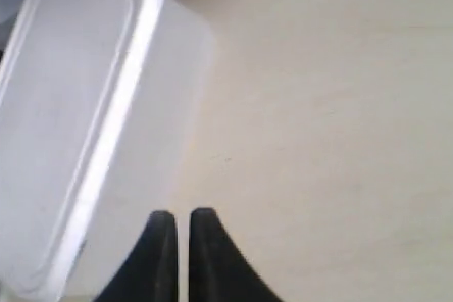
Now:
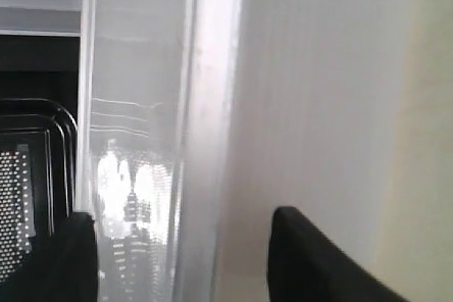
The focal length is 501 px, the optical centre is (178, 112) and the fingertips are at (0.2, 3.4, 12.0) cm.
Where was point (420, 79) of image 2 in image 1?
[216, 68]
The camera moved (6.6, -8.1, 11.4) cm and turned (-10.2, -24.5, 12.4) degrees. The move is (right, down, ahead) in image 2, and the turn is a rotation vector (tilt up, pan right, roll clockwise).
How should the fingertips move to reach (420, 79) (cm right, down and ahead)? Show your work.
Match in image 1: (216, 68)
Lens distortion: small
Corrected for the turn = (216, 68) rotated by (10.2, 24.5, -12.4) degrees = (435, -72)
Shift in y = -72 − 79 = -151 px
Pixels from centre = -72 − 112 = -184 px
Depth = (focal length × move down − pixels from centre × move ahead) / shift = (501 × (-8.1) − (-184) × 11.4) / (-151) = (-4058.1 − (-2097.6)) / (-151) = -1960.5 / (-151) = 13.0 cm
Right of the camera = (x − centre x) × depth / focal length = (420 − 178) × 13.0 / 501 = 6.3 cm
Down from the camera = (y − centre y) × depth / focal length = (79 − 112) × 13.0 / 501 = -0.9 cm
Offset = (right, down, depth) − fingertips = (6.3, -0.9, 13.0) − (0.2, 3.4, 12.0) = (6.1, -4.3, 1.0) cm
If I closed now, would that point be between the fingertips? no
